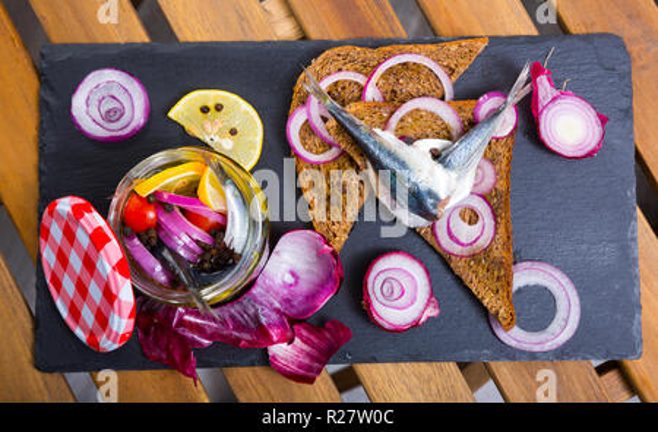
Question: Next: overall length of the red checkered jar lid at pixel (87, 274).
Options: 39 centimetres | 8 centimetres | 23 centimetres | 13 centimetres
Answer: 8 centimetres

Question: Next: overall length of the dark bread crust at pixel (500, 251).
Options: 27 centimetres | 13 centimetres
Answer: 13 centimetres

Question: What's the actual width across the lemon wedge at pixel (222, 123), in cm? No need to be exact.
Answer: 3 centimetres

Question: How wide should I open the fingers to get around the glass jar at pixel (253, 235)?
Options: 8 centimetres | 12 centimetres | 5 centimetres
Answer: 8 centimetres

